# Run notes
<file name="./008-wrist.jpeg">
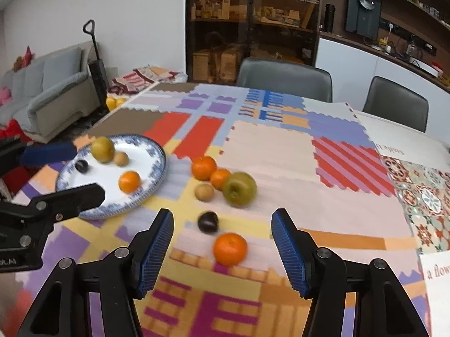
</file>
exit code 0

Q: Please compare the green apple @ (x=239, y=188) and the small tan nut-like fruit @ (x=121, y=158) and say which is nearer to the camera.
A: the green apple
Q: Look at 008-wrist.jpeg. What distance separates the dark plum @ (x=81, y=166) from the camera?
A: 12.4 inches
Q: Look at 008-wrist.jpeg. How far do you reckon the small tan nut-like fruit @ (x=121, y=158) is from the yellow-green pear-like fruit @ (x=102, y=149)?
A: 1.7 inches
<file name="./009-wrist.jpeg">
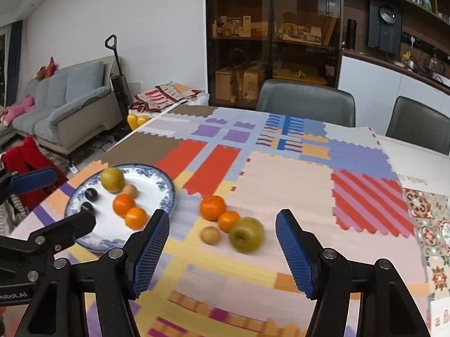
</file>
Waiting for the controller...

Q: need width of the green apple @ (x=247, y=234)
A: 1.8 inches
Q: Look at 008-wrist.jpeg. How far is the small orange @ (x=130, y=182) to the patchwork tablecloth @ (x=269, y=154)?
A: 10.2 inches
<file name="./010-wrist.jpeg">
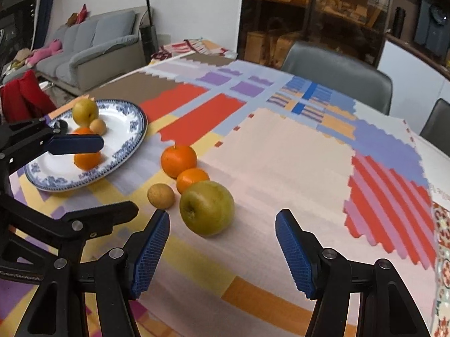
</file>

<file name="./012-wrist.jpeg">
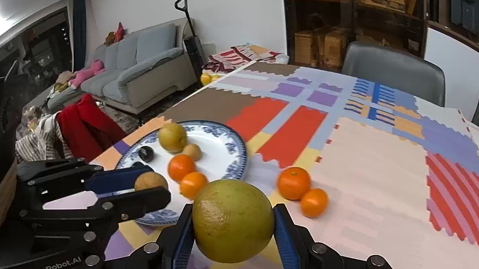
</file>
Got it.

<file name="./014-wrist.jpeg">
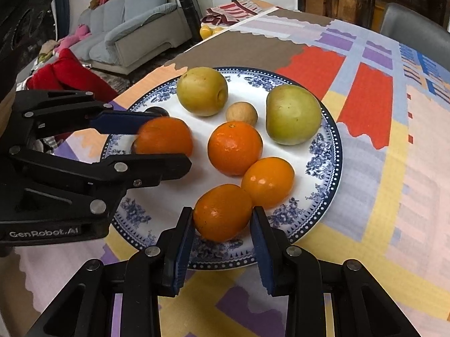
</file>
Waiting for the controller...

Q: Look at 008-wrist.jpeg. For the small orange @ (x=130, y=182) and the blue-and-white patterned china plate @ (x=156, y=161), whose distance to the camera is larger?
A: the blue-and-white patterned china plate
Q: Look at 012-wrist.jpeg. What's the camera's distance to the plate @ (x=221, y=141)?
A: 13.1 inches
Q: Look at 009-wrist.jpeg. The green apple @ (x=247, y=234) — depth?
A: 9.6 inches
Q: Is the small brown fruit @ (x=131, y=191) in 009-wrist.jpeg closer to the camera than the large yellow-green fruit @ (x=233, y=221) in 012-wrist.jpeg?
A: no
